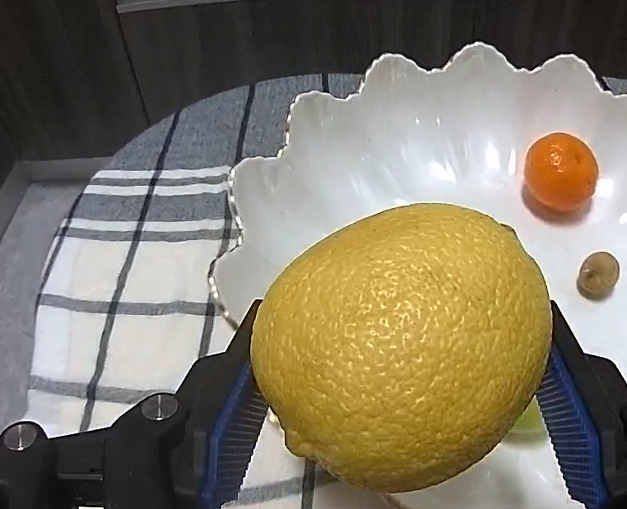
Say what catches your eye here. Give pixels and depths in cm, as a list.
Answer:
- lemon (401, 349): 7.5 cm

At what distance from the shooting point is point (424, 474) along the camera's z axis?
7.8cm

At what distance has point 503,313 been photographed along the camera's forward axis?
0.258 feet

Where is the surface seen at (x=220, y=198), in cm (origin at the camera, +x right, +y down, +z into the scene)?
(-6.2, -3.6, 33.4)

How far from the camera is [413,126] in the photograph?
0.303 meters

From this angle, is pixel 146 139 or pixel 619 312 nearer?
pixel 619 312

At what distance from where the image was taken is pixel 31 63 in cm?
81.9

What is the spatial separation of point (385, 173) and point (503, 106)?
0.092 metres

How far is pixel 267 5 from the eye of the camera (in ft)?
2.358

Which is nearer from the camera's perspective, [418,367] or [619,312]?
[418,367]

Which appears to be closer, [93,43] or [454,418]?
[454,418]

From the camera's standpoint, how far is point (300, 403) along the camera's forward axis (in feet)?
0.263

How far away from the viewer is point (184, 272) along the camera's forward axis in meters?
0.297

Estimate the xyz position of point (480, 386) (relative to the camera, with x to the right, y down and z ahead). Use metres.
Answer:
(0.025, 0.021, 0.075)

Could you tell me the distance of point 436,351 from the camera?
0.244 ft

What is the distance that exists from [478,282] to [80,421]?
0.239 meters

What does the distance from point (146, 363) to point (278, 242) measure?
0.100 m
